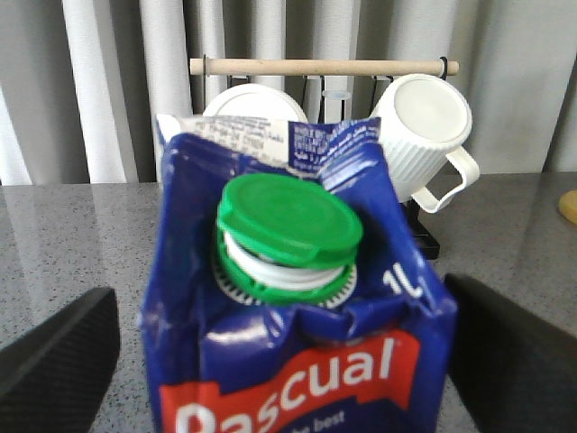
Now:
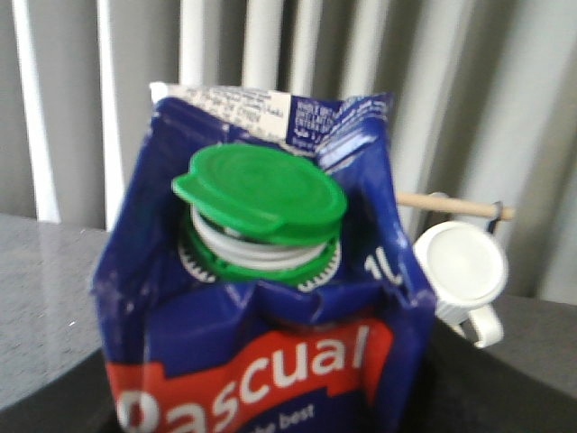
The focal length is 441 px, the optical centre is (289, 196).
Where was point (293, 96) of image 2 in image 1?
moved
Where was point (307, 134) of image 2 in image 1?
moved
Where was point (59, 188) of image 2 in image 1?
out of view
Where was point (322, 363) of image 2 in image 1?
moved
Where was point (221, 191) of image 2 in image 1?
moved
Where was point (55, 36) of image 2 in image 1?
out of view
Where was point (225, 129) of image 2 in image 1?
moved
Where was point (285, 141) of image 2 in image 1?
moved
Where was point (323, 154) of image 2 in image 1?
moved
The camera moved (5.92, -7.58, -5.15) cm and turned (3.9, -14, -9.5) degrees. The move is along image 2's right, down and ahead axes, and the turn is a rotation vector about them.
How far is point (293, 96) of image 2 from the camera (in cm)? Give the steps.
Same point in image 1: it moved, so can't triangulate
Depth by eye: about 10.4 cm
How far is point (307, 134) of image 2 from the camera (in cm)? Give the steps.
Same point in image 1: it moved, so can't triangulate
Depth by eye: about 10.4 cm
